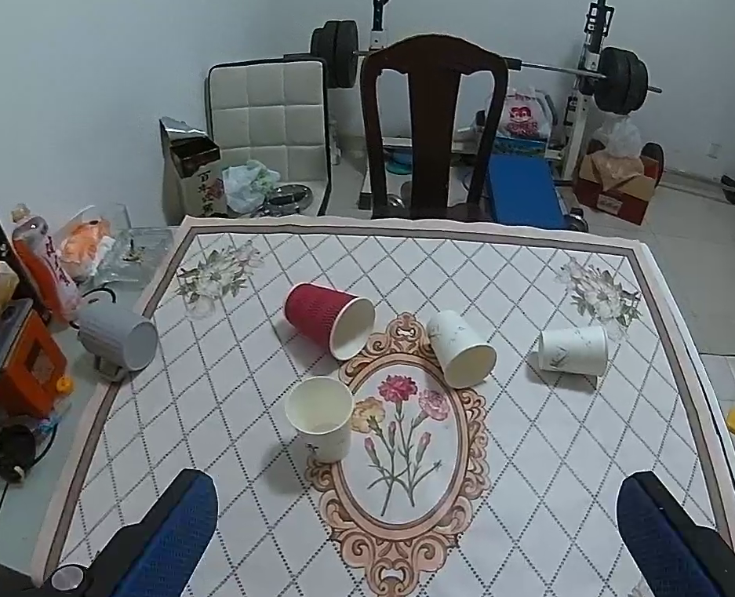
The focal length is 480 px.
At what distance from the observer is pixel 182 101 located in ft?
4.41

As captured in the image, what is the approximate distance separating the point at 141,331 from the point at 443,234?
54.2cm

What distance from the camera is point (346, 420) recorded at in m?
0.50

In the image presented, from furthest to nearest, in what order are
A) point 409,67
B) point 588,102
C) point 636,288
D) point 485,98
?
1. point 485,98
2. point 588,102
3. point 409,67
4. point 636,288

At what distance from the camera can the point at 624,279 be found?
779mm

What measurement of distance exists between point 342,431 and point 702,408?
0.52 metres

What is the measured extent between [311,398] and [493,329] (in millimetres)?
311

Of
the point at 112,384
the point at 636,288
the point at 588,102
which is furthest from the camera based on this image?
the point at 588,102

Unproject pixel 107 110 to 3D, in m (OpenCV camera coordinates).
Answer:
(-0.627, -0.456, 0.977)

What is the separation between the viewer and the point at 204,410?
61.6 centimetres

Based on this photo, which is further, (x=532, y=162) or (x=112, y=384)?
(x=532, y=162)

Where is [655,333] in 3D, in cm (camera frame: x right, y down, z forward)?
(46.5, 5.1, 68.5)

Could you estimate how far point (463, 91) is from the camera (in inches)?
90.35

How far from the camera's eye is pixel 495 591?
43.1cm

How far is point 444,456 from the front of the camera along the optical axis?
0.56m

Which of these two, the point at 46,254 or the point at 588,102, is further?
the point at 588,102

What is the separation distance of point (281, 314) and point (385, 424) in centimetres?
24.8

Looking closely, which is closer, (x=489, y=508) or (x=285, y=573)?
(x=285, y=573)

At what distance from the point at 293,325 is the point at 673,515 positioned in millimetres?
630

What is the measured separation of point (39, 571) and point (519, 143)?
2293 mm

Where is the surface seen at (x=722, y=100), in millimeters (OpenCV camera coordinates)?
(2033, -1236, 2110)

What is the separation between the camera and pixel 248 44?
179.4 cm

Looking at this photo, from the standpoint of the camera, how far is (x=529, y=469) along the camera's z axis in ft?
1.76
